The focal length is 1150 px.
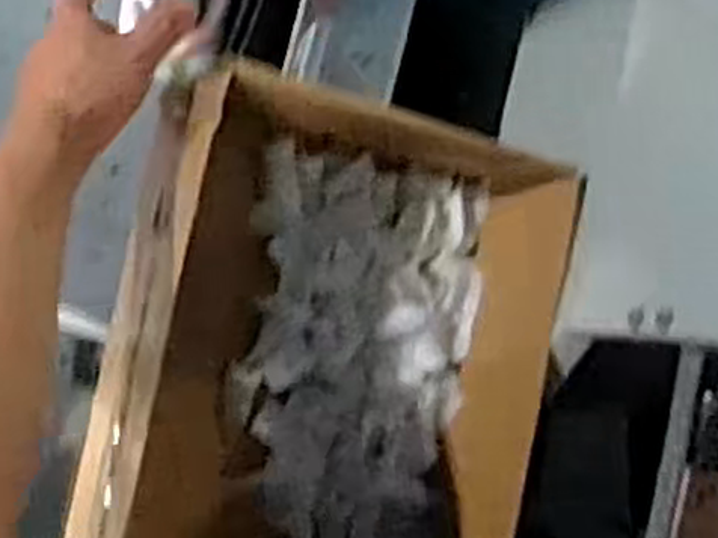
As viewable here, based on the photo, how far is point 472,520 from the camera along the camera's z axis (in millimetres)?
756

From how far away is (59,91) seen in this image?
1.950 feet

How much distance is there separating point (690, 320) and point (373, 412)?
257mm

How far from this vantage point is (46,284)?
544 mm

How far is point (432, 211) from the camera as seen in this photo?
2.604 ft

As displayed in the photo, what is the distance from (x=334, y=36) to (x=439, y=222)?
14.9 centimetres

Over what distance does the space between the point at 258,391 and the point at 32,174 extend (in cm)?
25.4

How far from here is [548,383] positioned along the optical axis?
0.741 meters

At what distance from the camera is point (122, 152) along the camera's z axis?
2.668ft

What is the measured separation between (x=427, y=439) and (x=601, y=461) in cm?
12.4

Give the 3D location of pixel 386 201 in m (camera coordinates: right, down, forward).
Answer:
(0.018, -0.046, 0.785)

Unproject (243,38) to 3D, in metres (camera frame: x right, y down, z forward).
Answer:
(-0.079, -0.157, 0.771)

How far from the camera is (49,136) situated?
0.575 metres

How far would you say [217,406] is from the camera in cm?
74.4

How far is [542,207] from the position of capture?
30.64 inches

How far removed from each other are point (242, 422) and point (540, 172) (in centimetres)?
24.9

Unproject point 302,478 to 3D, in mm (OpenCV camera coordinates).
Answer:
(-39, 138, 765)
